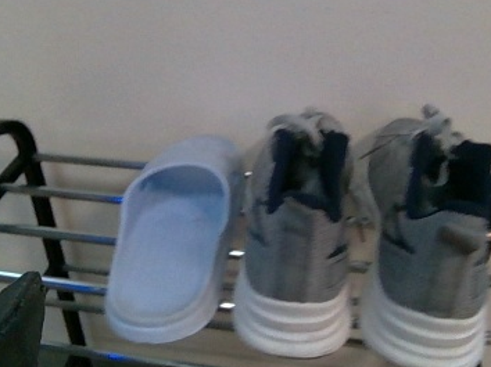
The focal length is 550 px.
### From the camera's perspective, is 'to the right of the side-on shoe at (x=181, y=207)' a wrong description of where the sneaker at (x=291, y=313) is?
no

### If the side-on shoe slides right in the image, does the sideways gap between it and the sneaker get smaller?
yes

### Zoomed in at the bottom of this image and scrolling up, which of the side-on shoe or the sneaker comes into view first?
the sneaker

